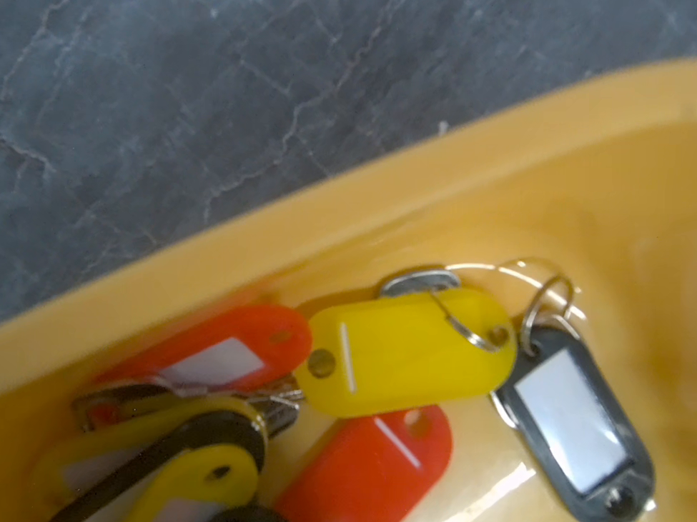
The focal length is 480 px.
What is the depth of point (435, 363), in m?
0.10
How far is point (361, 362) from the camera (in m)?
0.10
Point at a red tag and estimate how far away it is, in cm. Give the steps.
Position in the image: (384, 459)
Opposite edges: (329, 443), (407, 513)
Span in the image = √((407 − 329)² + (513 − 443)²) = 105 px
Real span ≈ 2.2 cm
Distance from the camera = focal length × real span ÷ span in the image = 480 × 2.2 ÷ 105 = 10.1 cm
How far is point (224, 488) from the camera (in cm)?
9.5
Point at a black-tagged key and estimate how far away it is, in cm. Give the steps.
Position in the image: (556, 399)
Opposite edges: (522, 350), (638, 516)
Span in the image = √((638 − 522)² + (516 − 350)²) = 203 px
Real span ≈ 4.3 cm
Distance from the camera = focal length × real span ÷ span in the image = 480 × 4.3 ÷ 203 = 10.2 cm
